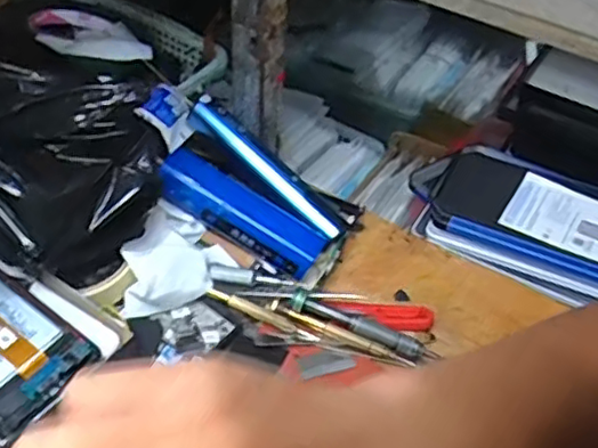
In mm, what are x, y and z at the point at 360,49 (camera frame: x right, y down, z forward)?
(75, -213, 862)

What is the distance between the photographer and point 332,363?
0.47 m

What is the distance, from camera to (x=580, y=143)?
0.58 metres

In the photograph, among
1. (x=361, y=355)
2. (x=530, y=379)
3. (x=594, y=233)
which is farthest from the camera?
(x=594, y=233)

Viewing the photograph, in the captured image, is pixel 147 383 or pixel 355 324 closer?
pixel 147 383

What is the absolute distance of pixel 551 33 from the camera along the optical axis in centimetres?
40.9

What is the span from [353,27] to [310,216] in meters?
0.43

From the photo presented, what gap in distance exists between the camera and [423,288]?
0.52m

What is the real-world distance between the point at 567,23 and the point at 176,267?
28.4 centimetres

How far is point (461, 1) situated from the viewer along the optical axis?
1.397 ft

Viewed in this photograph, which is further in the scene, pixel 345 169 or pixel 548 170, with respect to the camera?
pixel 345 169

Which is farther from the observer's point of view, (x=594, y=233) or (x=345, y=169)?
(x=345, y=169)

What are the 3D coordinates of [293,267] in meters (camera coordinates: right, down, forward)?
(-0.004, 0.032, 0.504)

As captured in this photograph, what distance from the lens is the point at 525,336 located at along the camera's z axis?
28.9 cm

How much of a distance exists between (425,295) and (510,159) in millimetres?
165

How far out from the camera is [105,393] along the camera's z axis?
201mm

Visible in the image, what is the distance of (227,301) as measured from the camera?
482 millimetres

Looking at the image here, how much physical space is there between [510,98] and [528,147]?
0.05 metres

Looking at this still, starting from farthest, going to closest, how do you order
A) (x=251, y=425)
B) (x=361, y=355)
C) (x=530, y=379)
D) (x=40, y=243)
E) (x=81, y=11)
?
1. (x=81, y=11)
2. (x=361, y=355)
3. (x=40, y=243)
4. (x=530, y=379)
5. (x=251, y=425)

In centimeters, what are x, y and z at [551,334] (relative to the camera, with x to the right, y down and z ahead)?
(10.9, 4.8, 29.9)

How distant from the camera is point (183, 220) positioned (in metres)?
0.52

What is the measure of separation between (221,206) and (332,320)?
113 mm

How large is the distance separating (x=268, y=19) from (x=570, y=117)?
0.26 m
